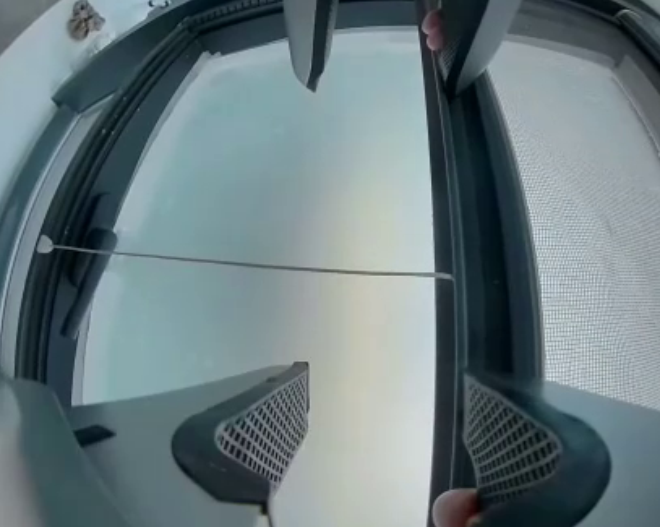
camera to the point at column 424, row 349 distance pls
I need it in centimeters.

16.4 centimeters

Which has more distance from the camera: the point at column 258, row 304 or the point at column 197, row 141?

The point at column 197, row 141

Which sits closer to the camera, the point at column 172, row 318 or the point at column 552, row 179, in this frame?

The point at column 552, row 179

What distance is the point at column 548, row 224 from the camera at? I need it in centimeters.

15.8 centimeters

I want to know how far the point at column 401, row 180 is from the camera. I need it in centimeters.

20.5 centimeters

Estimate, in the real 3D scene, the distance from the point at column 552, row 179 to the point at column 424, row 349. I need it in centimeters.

20.3 centimeters

